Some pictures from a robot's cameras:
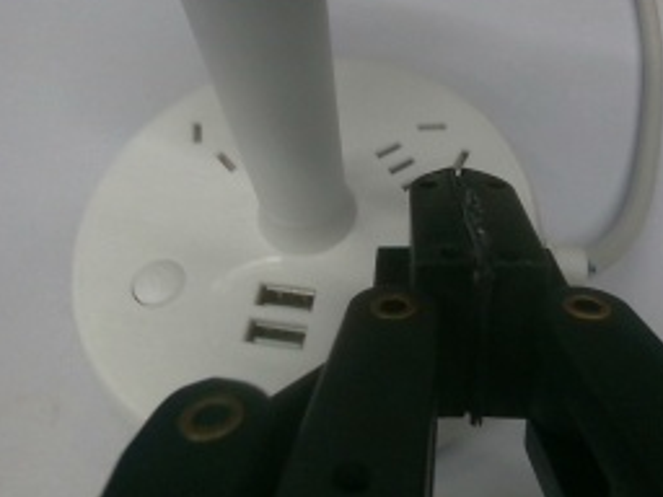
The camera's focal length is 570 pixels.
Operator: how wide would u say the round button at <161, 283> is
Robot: 11mm
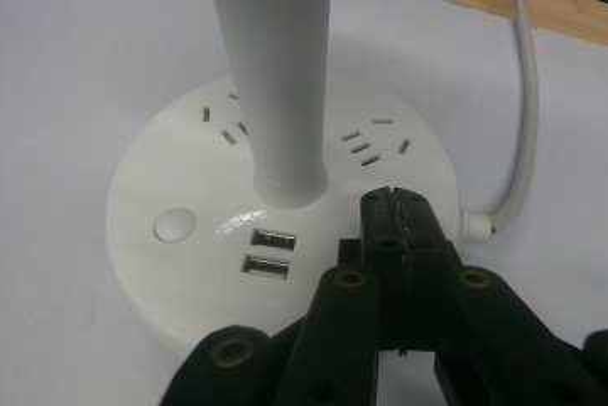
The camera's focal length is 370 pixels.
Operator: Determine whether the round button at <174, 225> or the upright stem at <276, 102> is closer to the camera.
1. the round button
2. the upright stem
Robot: 2
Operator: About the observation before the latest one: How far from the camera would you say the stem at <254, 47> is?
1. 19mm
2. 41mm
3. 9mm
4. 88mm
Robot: 4
